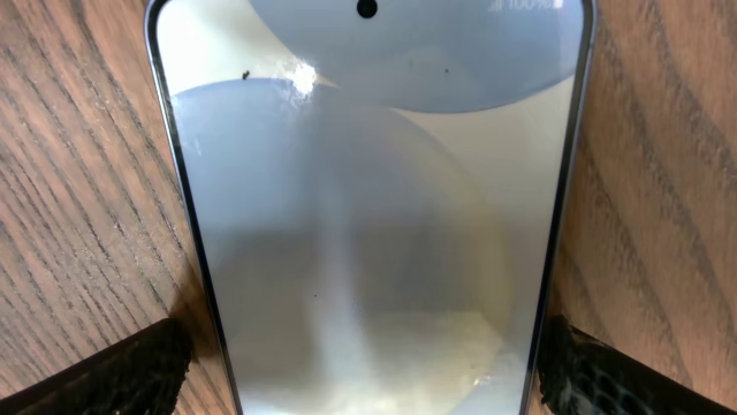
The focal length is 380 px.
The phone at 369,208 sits 0.037 metres from the gripper's fingertips.
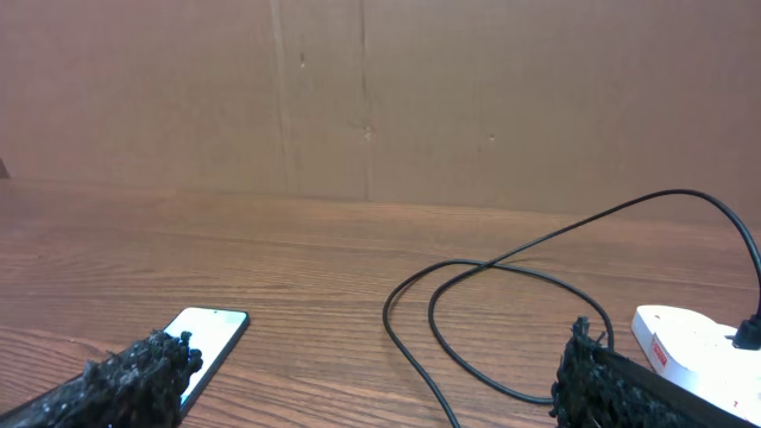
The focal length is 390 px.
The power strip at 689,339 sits 0.291 metres from the gripper's fingertips.
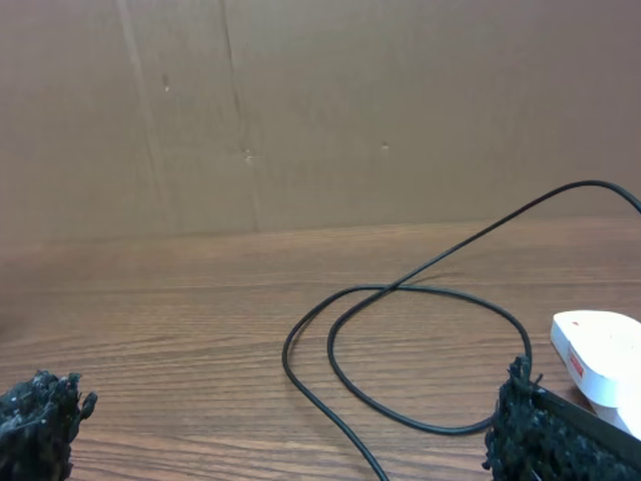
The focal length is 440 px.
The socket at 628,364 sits 0.279 metres from the gripper's fingertips.
